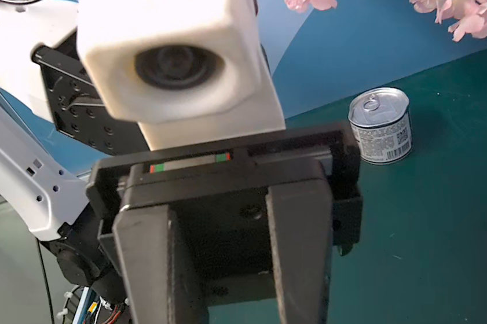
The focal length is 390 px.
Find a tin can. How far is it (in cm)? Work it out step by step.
Pixel: (378, 108)
Endpoints: (377, 88), (382, 164)
Apparent size = √((382 − 377)² + (164 − 88)²) = 76 px
Real size ≈ 9.8 cm
Depth = focal length × real size / apparent size = 390 × 9.8 / 76 = 50.3 cm
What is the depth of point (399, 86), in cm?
62.6
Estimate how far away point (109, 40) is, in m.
0.07
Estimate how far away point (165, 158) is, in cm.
14.6
